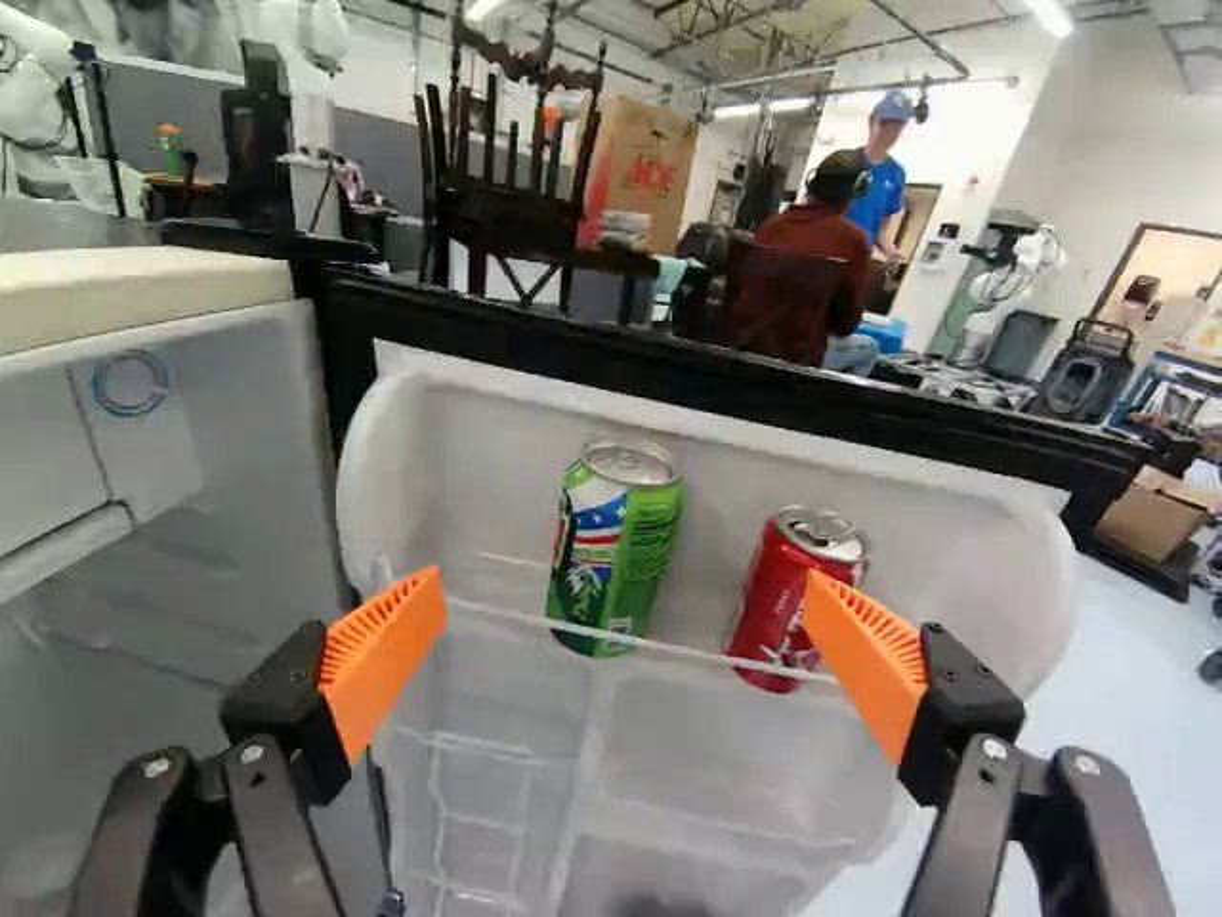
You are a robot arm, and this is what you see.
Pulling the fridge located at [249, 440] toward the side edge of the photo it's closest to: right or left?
left
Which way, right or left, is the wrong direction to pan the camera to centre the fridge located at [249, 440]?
right
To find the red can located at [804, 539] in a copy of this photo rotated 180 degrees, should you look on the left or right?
left
